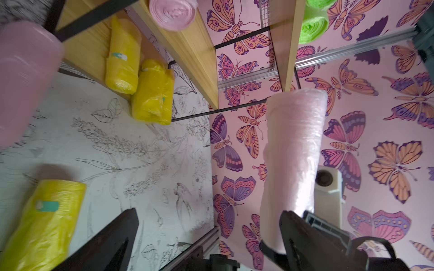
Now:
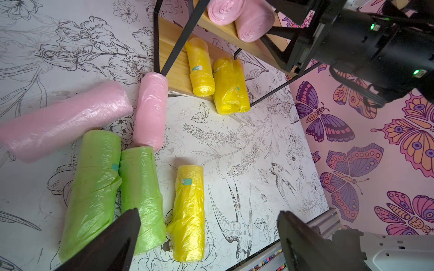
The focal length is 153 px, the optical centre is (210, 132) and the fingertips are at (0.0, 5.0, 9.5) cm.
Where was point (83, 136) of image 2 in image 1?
out of view
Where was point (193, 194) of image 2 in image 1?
[54, 227]
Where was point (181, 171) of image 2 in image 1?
[44, 188]
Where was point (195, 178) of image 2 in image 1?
[66, 201]
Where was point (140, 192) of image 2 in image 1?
out of view
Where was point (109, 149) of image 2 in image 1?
out of view
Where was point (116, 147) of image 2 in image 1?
out of view
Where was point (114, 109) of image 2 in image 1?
out of view
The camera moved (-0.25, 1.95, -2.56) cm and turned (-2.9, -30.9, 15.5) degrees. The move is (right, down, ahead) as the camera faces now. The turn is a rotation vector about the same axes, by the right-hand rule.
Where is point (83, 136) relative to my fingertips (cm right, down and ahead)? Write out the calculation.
Match in image 1: out of view, so can't triangulate
Depth by eye ≈ 21.1 cm
Right of the camera = (x - centre x) × depth / focal length = (83 - 210) × 21.1 / 153 = -17.5 cm
Down from the camera = (y - centre y) × depth / focal length = (136 - 132) × 21.1 / 153 = 0.6 cm
From the fingertips = (right, down, depth) - fingertips = (-17.5, 0.6, 21.1) - (0.0, 5.0, 9.5) = (-17.5, -4.4, 11.6) cm
Between the fingers? no
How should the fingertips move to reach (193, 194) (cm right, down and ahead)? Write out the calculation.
Match in image 1: (54, 227)
Lens distortion: small
With the camera's turn undone = (54, 227) rotated by (2.9, 30.9, -15.5) degrees = (191, 213)
Parallax in y = 213 - 194 = 19 px
Pixels from centre = 213 - 132 = 81 px
Depth = (focal length × move down - pixels from centre × move ahead) / parallax = (153 × 1.95 - 81 × (-2.56)) / 19 = (298.35 - (-207.36)) / 19 = 505.71 / 19 = 26.6 cm
Right of the camera ≈ -3.0 cm
Down from the camera ≈ 10.0 cm
From the fingertips = (right, down, depth) - fingertips = (-3.0, 10.0, 26.6) - (0.0, 5.0, 9.5) = (-3.0, 5.0, 17.1) cm
Between the fingers? no
